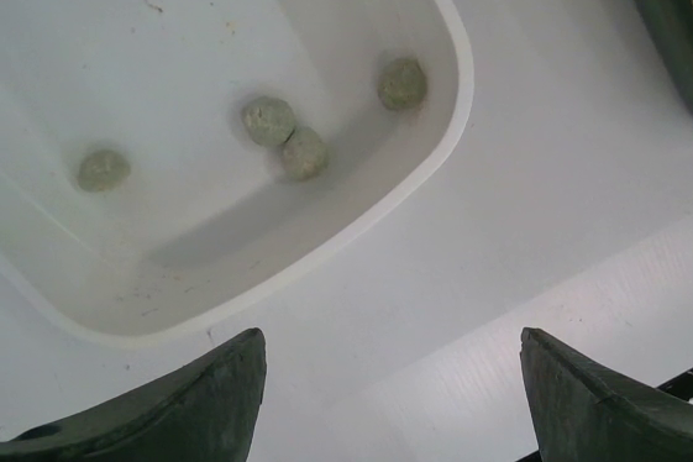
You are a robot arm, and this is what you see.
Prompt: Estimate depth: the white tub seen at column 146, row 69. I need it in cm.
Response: ~30.8 centimeters

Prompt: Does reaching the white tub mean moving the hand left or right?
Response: left

